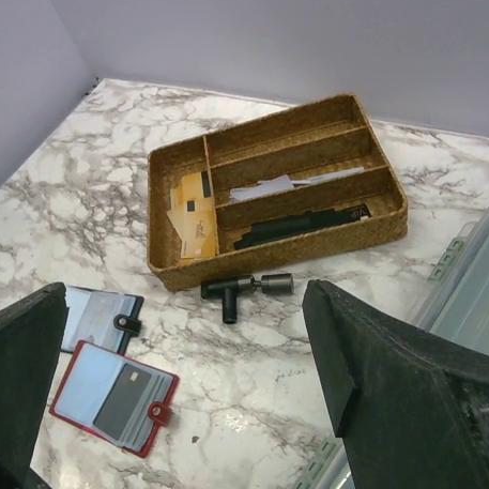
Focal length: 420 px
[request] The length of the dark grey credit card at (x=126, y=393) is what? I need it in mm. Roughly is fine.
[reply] 85 mm
